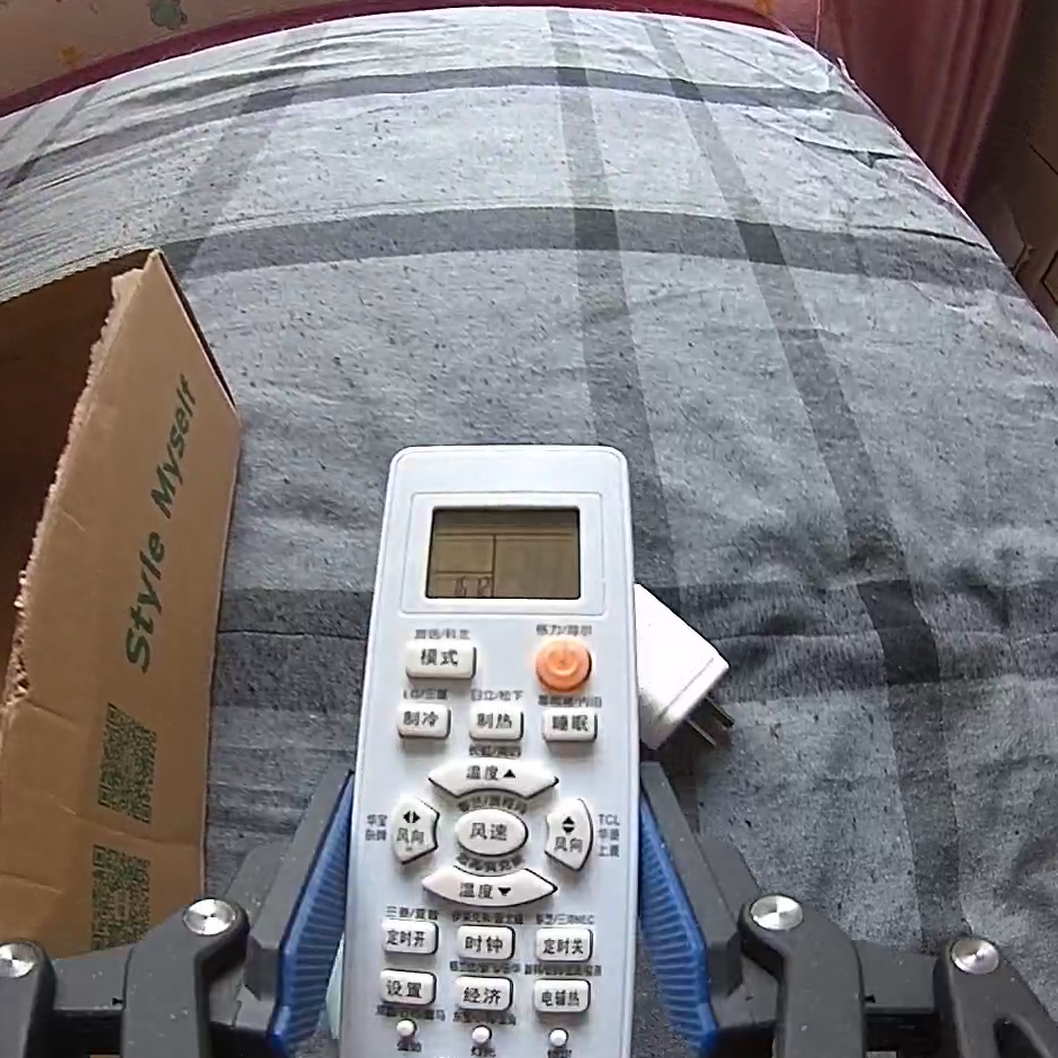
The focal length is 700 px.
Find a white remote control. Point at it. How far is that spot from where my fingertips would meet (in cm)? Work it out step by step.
Where the fingertips would meet: at (500, 795), depth ≈ 12.9 cm
White remote control: at (491, 917), depth ≈ 9.5 cm
Forward = object depth - fingertip depth = 9.5 - 12.9 = -3.4 cm
Right of the fingertips ≈ -0.2 cm
Down from the fingertips ≈ 1.0 cm
Total distance = √(forward² + right² + down²) = √((-3.4)² + (-0.2)² + 1.0²) = 3.5 cm
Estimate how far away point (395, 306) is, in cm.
37.7
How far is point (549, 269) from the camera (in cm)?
38.8
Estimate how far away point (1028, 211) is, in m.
0.83
